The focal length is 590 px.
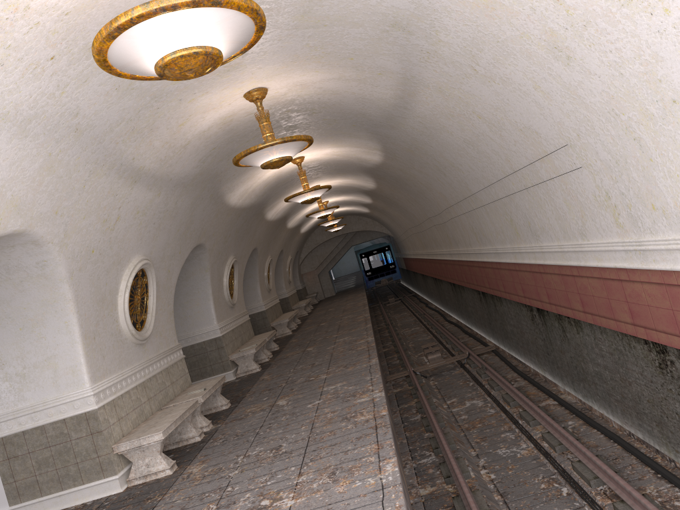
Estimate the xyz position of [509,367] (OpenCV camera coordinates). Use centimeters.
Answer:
(313, 208, 1089)

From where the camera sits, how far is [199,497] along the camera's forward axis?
5.61 m

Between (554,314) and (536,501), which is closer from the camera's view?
(536,501)

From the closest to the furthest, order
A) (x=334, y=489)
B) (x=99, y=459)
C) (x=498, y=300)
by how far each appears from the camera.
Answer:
(x=334, y=489), (x=99, y=459), (x=498, y=300)

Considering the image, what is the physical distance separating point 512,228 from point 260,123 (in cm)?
388

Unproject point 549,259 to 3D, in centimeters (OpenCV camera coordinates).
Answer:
(258, 5, 726)

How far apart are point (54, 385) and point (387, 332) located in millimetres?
14289

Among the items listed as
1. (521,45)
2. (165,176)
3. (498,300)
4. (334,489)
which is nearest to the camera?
(521,45)

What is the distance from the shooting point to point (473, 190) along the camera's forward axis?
9.38 meters

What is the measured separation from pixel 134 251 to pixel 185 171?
1316 mm

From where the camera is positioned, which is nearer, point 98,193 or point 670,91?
point 670,91

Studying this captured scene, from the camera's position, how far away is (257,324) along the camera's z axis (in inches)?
735

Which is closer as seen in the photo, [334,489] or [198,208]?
[334,489]

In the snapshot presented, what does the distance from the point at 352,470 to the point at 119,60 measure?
3716 millimetres

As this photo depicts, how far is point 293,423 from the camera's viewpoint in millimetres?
7359

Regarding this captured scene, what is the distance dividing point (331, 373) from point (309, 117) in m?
4.22

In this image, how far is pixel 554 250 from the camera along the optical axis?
6935 millimetres

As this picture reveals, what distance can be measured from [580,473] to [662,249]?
265 centimetres

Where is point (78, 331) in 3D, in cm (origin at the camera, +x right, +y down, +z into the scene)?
(-294, 85, 662)

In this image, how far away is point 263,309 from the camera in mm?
18655

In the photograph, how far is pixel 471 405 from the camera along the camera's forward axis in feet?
31.9

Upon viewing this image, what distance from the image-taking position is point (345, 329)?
1563 cm

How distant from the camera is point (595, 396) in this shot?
7482 millimetres
